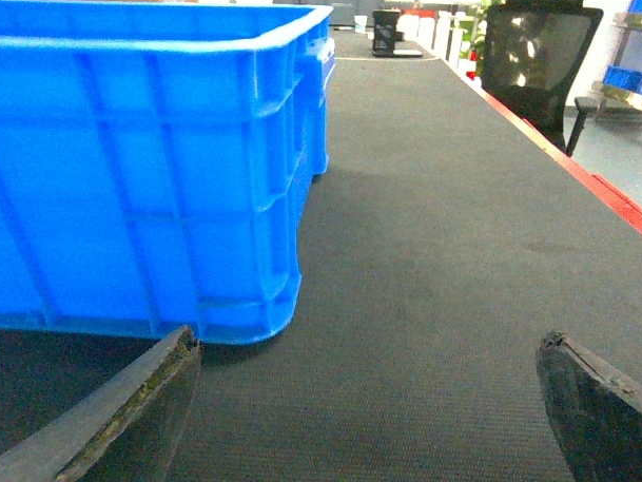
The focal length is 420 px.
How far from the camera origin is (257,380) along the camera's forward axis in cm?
23.9

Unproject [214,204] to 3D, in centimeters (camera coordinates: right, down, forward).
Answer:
(-5.2, -1.8, 20.9)

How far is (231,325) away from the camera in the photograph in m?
0.255

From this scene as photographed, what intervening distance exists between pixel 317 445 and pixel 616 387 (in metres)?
0.161

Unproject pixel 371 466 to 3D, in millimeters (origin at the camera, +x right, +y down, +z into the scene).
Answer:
(24, 109, 200)

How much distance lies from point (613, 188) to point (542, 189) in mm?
93

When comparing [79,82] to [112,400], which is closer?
[112,400]

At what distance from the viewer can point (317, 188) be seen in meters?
0.472

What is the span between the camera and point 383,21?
145.0 centimetres

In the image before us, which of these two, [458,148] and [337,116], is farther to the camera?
[337,116]

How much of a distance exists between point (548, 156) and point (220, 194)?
0.533m

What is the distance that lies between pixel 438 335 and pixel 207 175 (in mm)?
173

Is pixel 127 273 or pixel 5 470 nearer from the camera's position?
pixel 5 470

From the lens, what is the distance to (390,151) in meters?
0.595

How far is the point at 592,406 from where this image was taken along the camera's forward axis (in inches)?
3.07

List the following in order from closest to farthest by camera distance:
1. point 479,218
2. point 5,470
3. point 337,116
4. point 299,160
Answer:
1. point 5,470
2. point 299,160
3. point 479,218
4. point 337,116

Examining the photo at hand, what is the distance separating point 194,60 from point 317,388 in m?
0.175

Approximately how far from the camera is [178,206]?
0.208 meters

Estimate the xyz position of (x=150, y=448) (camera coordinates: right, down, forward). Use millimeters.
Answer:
(-29, 36, 73)

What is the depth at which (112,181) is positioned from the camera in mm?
201

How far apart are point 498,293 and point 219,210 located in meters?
0.213

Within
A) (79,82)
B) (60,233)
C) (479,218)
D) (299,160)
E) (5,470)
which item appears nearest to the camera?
(5,470)

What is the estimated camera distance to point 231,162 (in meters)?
0.198
